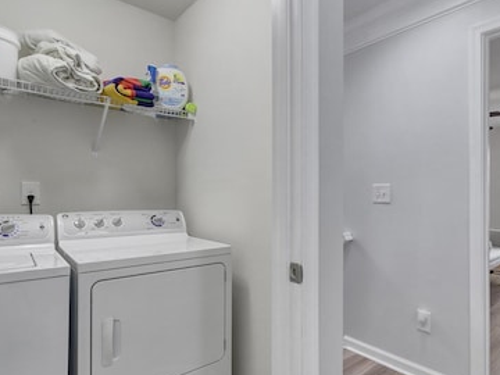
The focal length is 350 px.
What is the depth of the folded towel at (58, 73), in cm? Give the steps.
Endpoints: (17, 65), (101, 82)
True size ≈ 38.2 cm
Apparent size = √((101 - 17)² + (82 - 65)²) = 86 px
Distance from the camera = focal length × true size / apparent size = 350 × 38.2 / 86 = 155.5 cm
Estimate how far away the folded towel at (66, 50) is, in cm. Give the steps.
Endpoints: (20, 35), (98, 60)
True size ≈ 38.1 cm
Apparent size = √((98 - 20)² + (60 - 35)²) = 82 px
Distance from the camera = focal length × true size / apparent size = 350 × 38.1 / 82 = 162.6 cm
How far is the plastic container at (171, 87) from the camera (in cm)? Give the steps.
Endpoints: (169, 65), (169, 109)
True size ≈ 24.4 cm
Apparent size = 109 - 65 = 44 px
Distance from the camera = focal length × true size / apparent size = 350 × 24.4 / 44 = 194.1 cm
